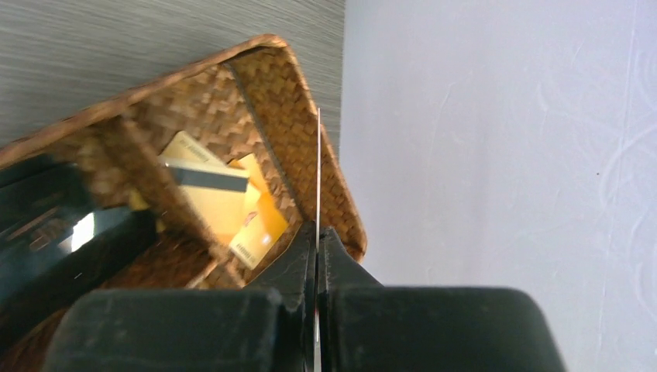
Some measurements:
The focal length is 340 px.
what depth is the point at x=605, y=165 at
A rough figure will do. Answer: about 23 centimeters
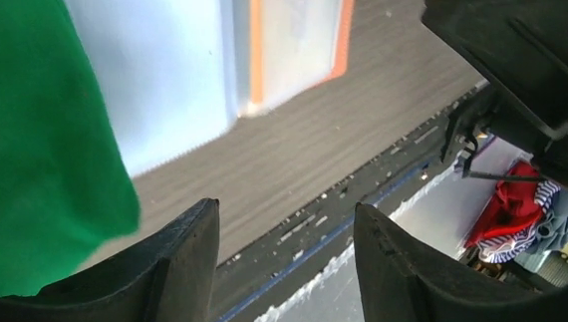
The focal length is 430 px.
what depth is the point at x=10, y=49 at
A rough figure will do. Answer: about 11 centimeters
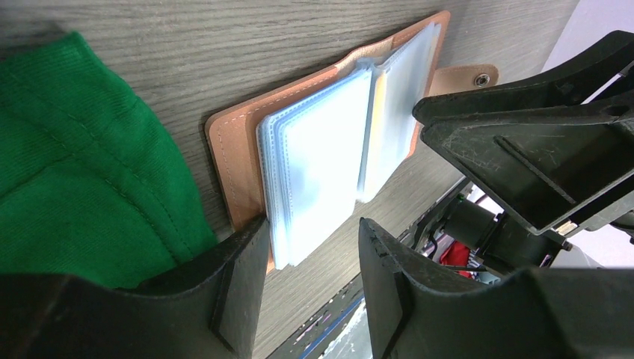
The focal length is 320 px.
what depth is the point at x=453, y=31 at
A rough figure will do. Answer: about 21 centimeters
